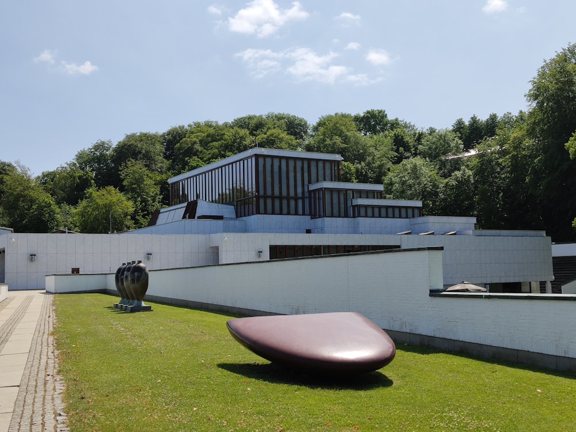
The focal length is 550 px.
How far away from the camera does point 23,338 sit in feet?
50.3

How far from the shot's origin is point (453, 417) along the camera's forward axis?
753 centimetres

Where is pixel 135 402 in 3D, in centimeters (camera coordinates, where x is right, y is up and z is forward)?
(-227, -278, 814)

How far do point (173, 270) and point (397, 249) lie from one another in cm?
2020

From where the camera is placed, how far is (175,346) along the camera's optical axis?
528 inches

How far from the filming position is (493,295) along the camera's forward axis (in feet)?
40.7

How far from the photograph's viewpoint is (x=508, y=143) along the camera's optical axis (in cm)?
6328

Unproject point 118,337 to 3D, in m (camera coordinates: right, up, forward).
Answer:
(-4.68, -3.35, 15.13)

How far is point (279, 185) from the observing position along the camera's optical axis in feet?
198

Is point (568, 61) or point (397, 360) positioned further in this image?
point (568, 61)

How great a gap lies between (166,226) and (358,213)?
21.1m

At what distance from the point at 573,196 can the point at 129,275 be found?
4795 centimetres

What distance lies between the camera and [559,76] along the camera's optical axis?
53688 mm

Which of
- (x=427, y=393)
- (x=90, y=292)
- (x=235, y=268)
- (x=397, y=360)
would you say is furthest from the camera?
(x=90, y=292)

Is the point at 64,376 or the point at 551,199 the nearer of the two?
the point at 64,376

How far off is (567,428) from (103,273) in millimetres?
37758

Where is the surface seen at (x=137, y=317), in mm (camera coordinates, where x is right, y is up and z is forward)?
(-5742, -3869, 20969)

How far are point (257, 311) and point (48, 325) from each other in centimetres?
809

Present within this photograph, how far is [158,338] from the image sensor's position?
586 inches

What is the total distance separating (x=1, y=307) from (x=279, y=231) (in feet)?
113

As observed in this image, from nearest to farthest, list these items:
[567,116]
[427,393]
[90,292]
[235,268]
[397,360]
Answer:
[427,393], [397,360], [235,268], [90,292], [567,116]

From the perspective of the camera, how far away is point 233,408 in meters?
7.87

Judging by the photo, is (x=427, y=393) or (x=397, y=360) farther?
(x=397, y=360)
